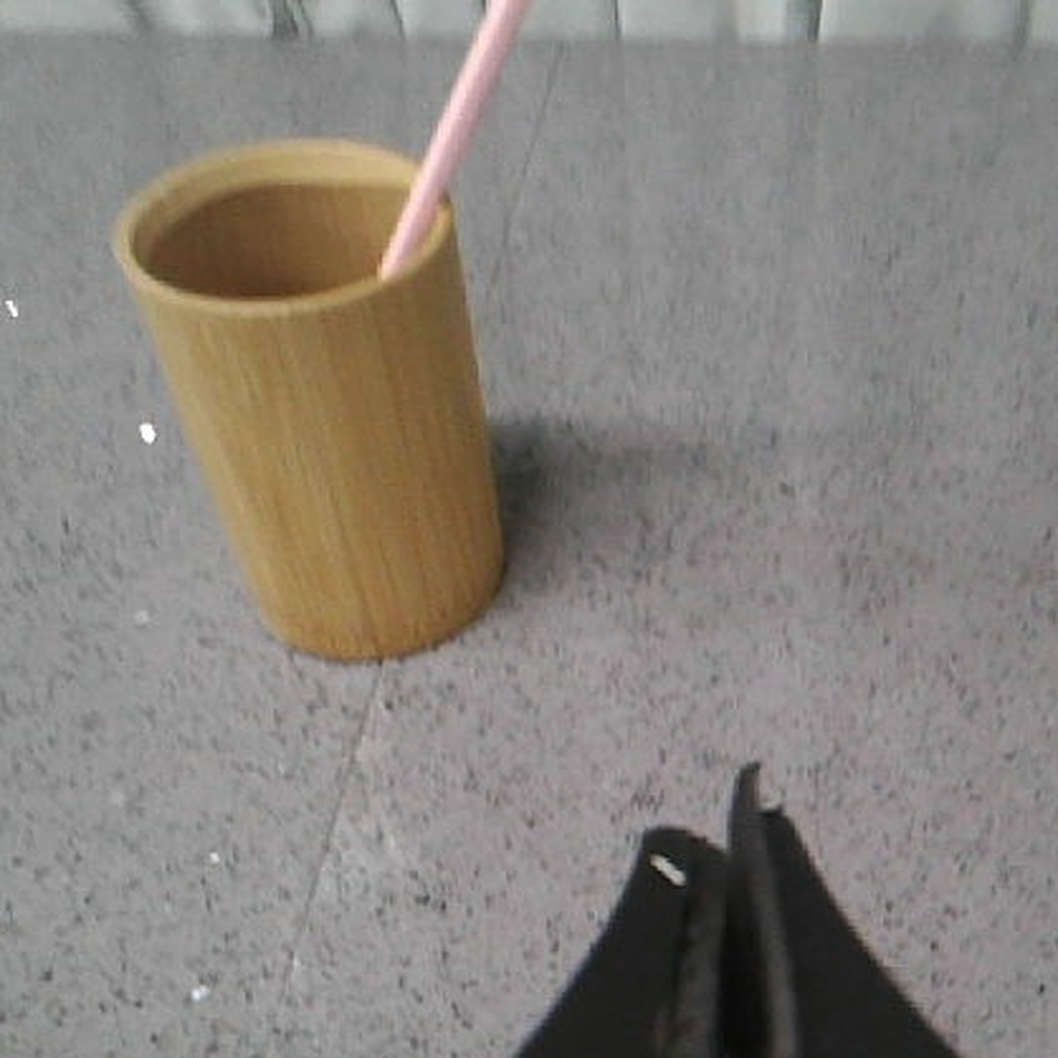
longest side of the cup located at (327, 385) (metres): 0.148
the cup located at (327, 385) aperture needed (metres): 0.078
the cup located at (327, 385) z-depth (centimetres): 30.5
